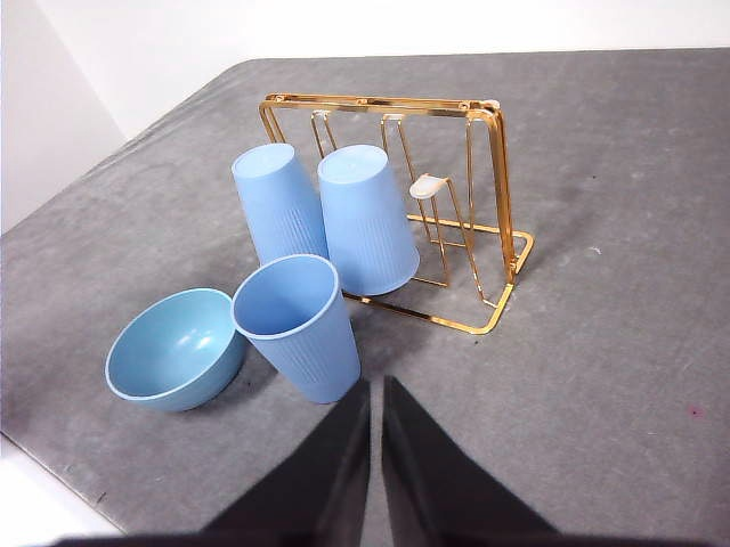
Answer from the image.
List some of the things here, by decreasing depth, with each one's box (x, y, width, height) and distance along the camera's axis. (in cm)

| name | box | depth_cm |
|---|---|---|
| gold wire rack | [259, 93, 275, 242] | 54.8 |
| blue bowl | [105, 288, 143, 123] | 49.8 |
| blue plastic cup | [232, 144, 96, 120] | 43.9 |
| blue plastic cup | [232, 254, 128, 149] | 42.2 |
| blue plastic cup | [318, 145, 102, 150] | 41.7 |

